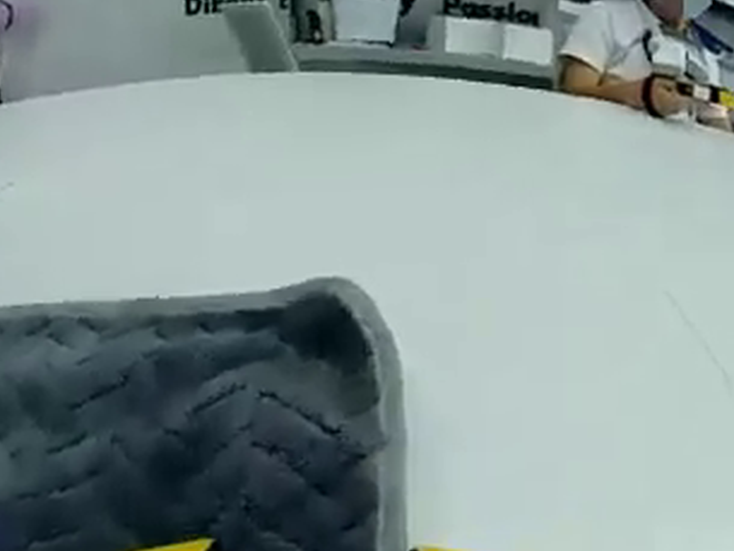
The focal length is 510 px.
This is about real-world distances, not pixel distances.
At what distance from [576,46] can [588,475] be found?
1151mm

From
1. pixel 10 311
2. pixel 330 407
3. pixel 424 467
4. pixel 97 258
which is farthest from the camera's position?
pixel 97 258

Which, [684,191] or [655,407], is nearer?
[655,407]

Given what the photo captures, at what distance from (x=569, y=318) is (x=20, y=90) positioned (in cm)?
290.3

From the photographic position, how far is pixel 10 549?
8.6 cm

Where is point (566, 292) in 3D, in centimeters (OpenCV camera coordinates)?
(10.2, 0.8, 24.4)

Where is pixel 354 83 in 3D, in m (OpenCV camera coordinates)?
(-0.014, -0.310, 0.770)

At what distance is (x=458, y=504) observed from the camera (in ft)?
0.448

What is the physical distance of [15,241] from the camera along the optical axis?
0.897ft

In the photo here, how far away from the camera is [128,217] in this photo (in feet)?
0.991

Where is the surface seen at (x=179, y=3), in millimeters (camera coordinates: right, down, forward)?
(-906, -1397, 2157)

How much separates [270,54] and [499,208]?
112.6 centimetres

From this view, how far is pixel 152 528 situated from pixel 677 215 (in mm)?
414

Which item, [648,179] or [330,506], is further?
[648,179]

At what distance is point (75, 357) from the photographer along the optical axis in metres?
0.147

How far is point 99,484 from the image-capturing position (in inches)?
4.33

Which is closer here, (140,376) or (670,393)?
(140,376)

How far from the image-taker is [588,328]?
217 millimetres

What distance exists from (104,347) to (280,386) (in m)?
0.066

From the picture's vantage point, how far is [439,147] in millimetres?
451

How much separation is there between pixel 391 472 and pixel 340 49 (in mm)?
1929

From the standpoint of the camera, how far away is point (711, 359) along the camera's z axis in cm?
19.8

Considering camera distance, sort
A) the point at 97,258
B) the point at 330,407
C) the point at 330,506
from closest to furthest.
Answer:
the point at 330,506 < the point at 330,407 < the point at 97,258
